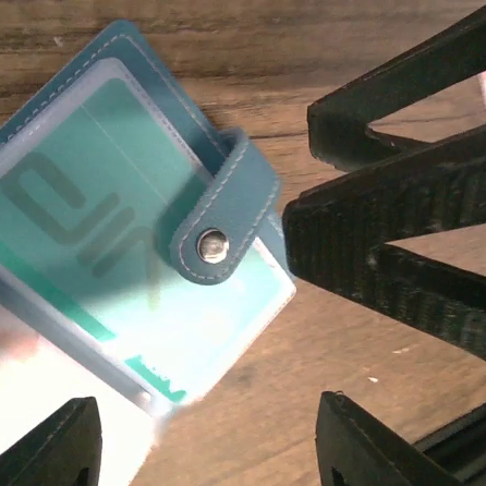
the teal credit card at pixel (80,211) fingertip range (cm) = 6.1
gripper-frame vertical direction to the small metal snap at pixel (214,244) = up
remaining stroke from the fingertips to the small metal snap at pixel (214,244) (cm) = 4.0
